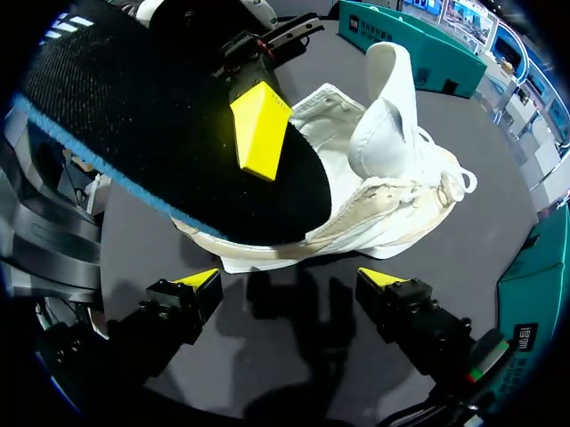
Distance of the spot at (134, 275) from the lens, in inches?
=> Around 7.0 inches.
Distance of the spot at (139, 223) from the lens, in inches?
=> Around 8.1 inches.
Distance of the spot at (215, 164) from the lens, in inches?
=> Around 2.4 inches.
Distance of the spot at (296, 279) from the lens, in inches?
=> Around 6.7 inches.
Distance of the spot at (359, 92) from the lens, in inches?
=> Around 10.7 inches.
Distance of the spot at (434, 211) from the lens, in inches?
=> Around 5.2 inches.
